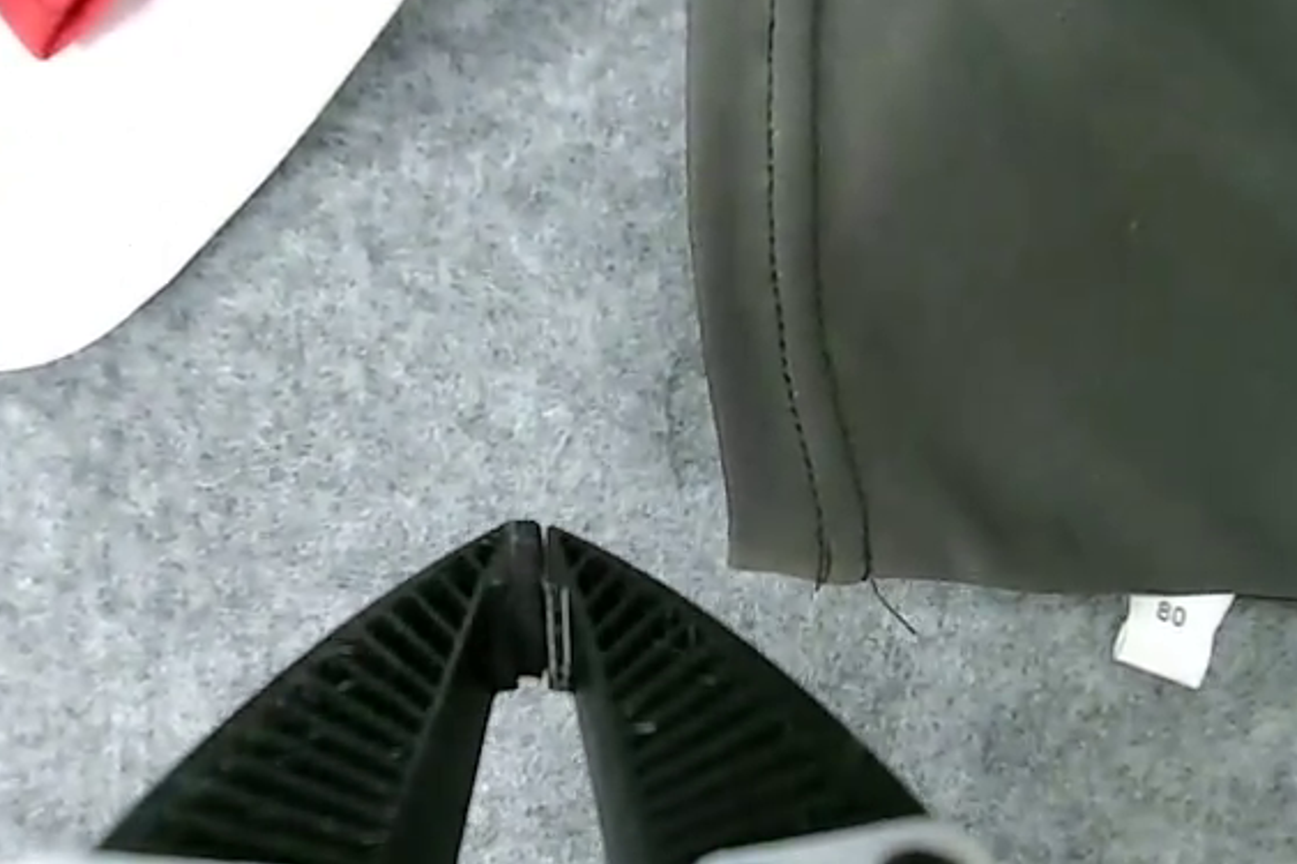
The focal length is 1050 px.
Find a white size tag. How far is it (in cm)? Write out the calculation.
Position in the image: (1164, 637)
Opposite edges: (1127, 611), (1212, 642)
Apparent size = √((1212 - 1127)² + (642 - 611)²) = 90 px
True size ≈ 1.4 cm
Depth = focal length × true size / apparent size = 1050 × 1.4 / 90 = 16.3 cm
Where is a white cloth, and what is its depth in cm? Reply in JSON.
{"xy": [84, 187], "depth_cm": 15.3}
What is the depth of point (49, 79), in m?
0.149
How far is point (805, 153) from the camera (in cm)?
15.3
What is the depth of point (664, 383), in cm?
16.4
